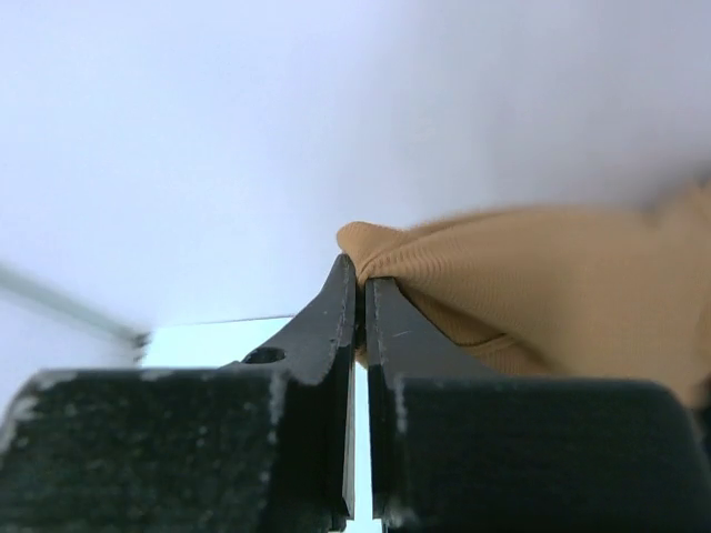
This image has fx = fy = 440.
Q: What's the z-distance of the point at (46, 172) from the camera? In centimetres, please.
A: 35.6
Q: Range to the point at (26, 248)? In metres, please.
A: 0.435
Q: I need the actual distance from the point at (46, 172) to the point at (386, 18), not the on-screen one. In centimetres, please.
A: 29.8
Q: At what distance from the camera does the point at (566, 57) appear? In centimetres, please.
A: 23.6
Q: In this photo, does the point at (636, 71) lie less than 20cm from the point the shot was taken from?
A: Nope
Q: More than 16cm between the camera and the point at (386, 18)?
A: Yep
